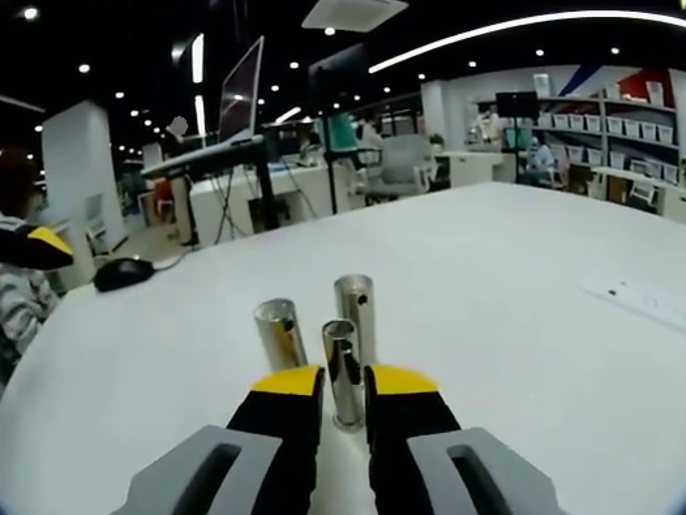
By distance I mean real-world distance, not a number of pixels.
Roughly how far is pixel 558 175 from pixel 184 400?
464.9cm

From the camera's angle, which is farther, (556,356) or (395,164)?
(395,164)

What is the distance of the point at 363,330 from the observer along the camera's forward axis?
0.136 metres

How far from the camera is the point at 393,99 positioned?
5424 mm

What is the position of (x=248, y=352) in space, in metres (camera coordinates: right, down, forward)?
(-0.068, 0.070, 0.186)

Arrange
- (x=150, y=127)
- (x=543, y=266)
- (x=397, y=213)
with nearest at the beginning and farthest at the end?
(x=543, y=266), (x=397, y=213), (x=150, y=127)

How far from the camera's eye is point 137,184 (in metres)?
4.165

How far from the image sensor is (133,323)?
0.718ft

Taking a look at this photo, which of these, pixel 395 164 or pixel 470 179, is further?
pixel 470 179

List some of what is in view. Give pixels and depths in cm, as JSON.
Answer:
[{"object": "short pin", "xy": [342, 367], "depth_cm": 11.2}]

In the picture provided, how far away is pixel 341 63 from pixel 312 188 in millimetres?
936

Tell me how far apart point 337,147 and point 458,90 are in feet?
16.782

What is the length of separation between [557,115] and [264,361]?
544.9cm

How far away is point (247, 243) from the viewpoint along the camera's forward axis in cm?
43.6

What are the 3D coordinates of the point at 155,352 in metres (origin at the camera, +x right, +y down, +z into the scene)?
(-0.153, 0.081, 0.180)

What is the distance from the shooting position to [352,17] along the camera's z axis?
2.271 meters

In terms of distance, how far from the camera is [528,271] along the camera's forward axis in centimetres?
24.5

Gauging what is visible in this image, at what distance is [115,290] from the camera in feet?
0.972
